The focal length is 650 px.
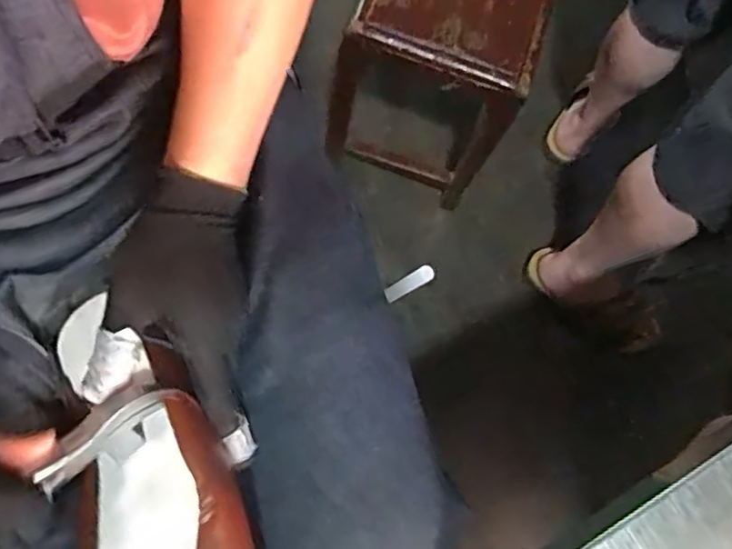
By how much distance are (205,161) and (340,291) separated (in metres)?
0.114

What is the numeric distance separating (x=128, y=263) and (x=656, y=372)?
0.841m

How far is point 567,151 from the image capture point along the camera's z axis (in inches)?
46.11

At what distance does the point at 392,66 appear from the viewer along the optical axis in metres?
1.119

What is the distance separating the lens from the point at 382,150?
3.773ft

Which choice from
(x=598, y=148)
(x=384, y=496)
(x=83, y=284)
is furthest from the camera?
(x=598, y=148)

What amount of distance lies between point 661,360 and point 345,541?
752 millimetres

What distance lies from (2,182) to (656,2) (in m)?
0.818

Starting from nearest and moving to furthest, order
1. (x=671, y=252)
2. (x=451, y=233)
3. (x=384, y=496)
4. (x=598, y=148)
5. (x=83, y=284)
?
(x=384, y=496) < (x=83, y=284) < (x=671, y=252) < (x=598, y=148) < (x=451, y=233)

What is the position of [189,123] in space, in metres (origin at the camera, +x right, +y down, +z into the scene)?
(-0.103, -0.088, 0.380)

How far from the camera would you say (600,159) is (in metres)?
1.074

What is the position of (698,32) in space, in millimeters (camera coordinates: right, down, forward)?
(406, -296, 795)

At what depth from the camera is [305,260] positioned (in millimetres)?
418

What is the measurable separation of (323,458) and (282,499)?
34 millimetres

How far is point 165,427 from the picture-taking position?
37.2 cm

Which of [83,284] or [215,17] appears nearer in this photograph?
[215,17]

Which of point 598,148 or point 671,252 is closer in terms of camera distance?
point 671,252

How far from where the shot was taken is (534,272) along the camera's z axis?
44.67 inches

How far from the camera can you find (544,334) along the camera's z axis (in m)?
1.101

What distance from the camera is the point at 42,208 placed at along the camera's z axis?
15.45 inches

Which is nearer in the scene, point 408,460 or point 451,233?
point 408,460

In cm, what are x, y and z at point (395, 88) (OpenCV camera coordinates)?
(5.0, -32.0, 112.3)

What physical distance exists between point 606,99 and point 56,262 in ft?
2.991
